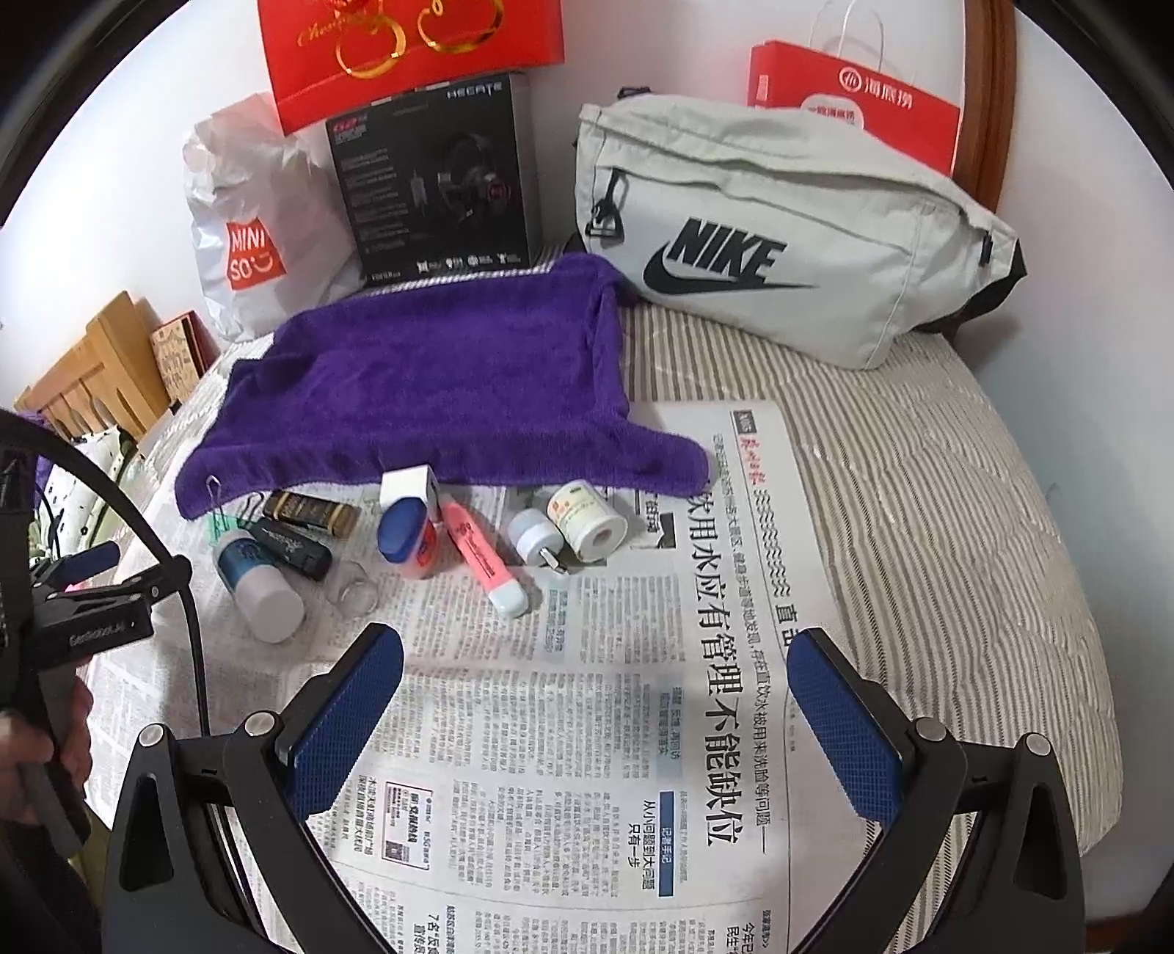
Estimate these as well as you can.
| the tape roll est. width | 2.7 cm |
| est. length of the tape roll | 4.2 cm |
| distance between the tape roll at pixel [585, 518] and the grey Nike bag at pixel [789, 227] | 26.7 cm |
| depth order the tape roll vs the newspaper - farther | the tape roll |
